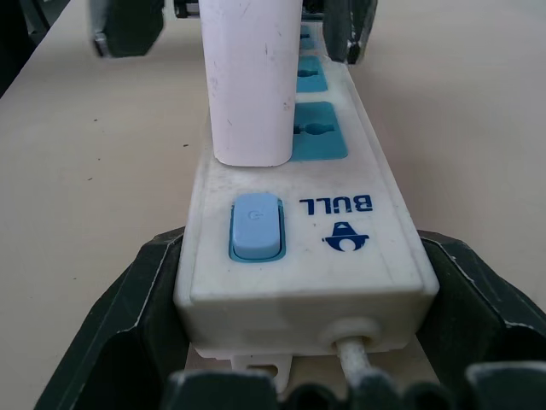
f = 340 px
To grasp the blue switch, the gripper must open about 1.2 centimetres.
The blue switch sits 7.6 centimetres from the camera.
